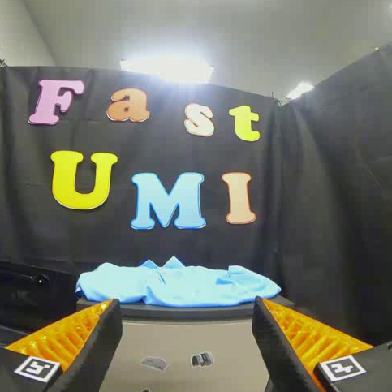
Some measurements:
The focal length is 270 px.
<question>Tell me the distance between the camera and the light blue folded cloth garment at 178,284.</question>
<answer>52 cm</answer>
<question>distance camera pixel 101,289</question>
<answer>40 cm</answer>
<question>Compute the depth of pixel 121,80 in camera coordinates.</question>
<answer>135 cm</answer>
<question>For this image, is the camera closer to pixel 271,104 or not, when compared with the handle at 21,281? Answer yes or no.</question>
<answer>no</answer>
<question>From the light blue folded cloth garment at 178,284, how far is pixel 320,113?</question>
<answer>122 cm</answer>
<question>how far pixel 121,80 from the handle at 21,281</question>
<answer>129 cm</answer>
